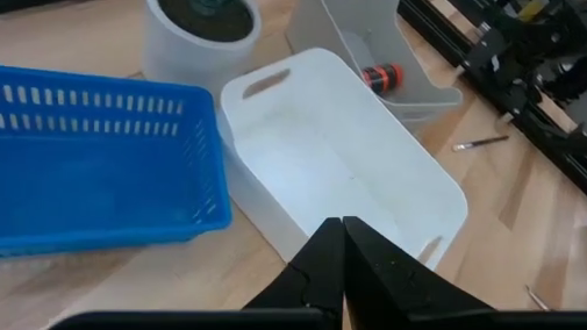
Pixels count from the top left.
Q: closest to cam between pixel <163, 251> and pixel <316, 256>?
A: pixel <316, 256>
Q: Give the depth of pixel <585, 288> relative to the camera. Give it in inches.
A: 17.9
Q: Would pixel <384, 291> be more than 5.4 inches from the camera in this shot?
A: No.
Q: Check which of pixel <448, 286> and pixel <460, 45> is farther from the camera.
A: pixel <460, 45>
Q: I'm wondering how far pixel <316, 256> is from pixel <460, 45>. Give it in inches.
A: 25.4
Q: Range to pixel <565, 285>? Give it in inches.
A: 17.3
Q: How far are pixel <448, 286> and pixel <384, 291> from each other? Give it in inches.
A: 0.4
